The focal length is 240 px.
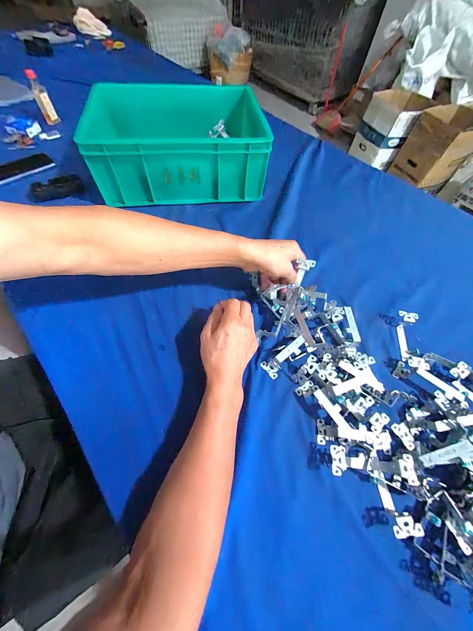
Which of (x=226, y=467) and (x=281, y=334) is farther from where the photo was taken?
(x=281, y=334)

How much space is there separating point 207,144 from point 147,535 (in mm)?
632

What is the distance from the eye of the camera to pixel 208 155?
19.97 inches

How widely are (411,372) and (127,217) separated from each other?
0.488 m

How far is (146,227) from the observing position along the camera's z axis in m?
0.305

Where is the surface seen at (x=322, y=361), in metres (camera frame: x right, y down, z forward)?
(0.144, 0.077, 0.396)

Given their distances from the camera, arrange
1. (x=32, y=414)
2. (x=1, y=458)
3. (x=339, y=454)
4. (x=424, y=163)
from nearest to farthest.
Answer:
(x=339, y=454)
(x=1, y=458)
(x=32, y=414)
(x=424, y=163)

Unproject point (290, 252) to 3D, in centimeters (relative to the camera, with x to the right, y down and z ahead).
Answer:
(8.9, -10.4, 39.2)

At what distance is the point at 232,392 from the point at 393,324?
0.336 metres

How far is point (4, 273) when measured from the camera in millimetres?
225

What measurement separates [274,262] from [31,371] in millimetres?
521

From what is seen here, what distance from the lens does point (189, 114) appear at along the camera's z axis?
0.654m

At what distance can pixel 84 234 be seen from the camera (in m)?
0.271

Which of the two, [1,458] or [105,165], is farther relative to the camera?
[105,165]

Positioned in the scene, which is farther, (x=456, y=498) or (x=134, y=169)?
(x=134, y=169)

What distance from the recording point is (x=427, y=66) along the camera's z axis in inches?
66.47

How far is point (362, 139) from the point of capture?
1.754 m

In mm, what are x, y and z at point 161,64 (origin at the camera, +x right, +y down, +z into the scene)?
(-371, -1236, 1162)

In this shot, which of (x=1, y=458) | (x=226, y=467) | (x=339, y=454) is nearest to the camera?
(x=226, y=467)

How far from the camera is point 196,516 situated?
234 mm

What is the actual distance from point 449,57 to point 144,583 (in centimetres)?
290.0

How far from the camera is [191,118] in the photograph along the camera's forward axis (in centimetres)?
66.1

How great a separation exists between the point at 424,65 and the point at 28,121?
250.3cm
